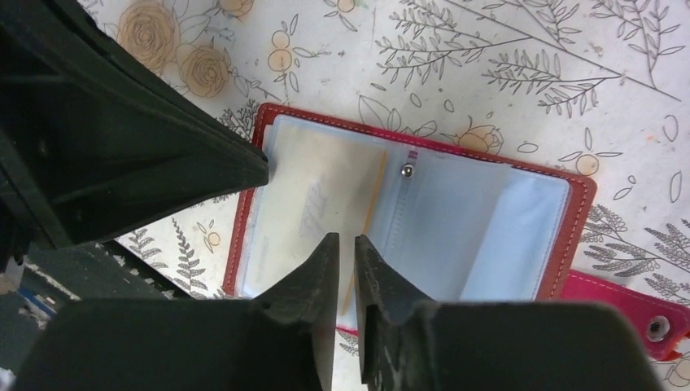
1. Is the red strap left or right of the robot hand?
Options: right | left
right
